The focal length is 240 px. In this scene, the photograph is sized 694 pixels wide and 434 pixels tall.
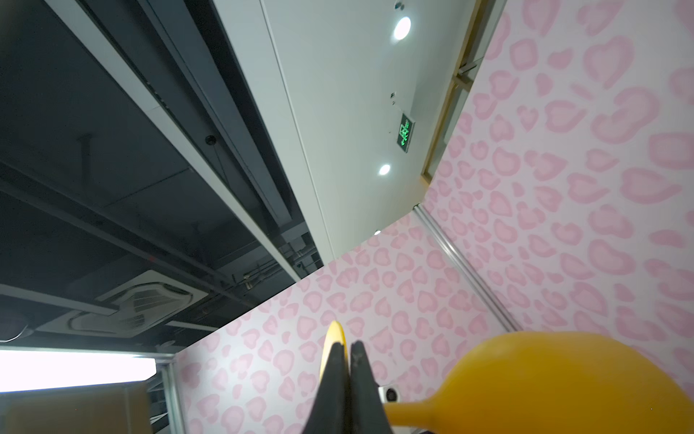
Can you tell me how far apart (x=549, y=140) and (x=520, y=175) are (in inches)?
3.90

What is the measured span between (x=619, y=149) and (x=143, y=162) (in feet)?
9.710

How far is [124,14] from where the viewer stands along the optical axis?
1496mm

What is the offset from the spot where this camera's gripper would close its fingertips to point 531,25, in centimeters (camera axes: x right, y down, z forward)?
(33.4, -37.2, 33.7)

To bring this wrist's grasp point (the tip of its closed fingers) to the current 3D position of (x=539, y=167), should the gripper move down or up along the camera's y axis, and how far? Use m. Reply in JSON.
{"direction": "up", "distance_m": 0.153}

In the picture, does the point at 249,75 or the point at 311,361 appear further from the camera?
the point at 249,75

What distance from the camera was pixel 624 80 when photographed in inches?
14.11

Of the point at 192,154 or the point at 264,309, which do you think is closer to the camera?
the point at 264,309

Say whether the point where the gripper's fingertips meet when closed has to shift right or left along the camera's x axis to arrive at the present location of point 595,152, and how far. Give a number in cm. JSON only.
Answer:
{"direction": "right", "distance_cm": 44.2}

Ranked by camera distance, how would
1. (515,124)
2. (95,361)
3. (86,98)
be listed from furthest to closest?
(86,98) → (95,361) → (515,124)

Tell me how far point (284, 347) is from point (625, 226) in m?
0.902

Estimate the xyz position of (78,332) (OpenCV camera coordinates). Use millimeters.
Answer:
(-2413, 966, 2189)

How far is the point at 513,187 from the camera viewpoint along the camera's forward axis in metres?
0.600

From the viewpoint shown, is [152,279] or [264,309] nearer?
[264,309]

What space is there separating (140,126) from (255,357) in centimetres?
216.0

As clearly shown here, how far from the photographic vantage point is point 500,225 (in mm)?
684

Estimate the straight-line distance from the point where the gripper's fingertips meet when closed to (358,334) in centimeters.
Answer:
81.0

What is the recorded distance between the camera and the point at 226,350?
0.829 meters

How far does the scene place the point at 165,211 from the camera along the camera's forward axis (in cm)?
271.2

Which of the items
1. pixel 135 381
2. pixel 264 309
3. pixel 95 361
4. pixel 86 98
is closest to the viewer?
pixel 95 361

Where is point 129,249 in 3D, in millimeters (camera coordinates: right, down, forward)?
(-1802, 241, 2029)

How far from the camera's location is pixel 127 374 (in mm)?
623

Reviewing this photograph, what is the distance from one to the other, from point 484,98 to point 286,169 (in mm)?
1713

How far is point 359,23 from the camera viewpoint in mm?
1494

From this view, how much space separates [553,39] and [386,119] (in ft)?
6.262

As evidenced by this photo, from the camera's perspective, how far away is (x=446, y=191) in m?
0.832

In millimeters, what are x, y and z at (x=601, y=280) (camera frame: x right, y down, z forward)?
(531, 119, 501)
